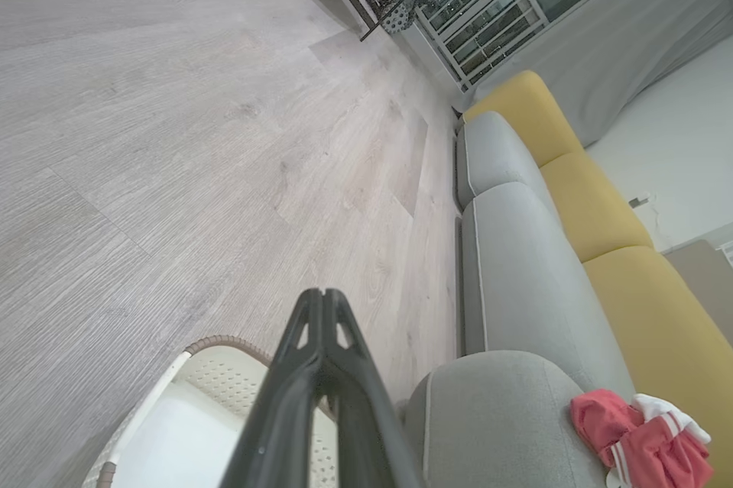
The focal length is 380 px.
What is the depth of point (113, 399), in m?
0.452
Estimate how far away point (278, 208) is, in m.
0.869
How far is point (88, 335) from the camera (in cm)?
46.6
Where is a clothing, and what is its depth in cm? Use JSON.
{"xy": [644, 454], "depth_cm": 49.8}
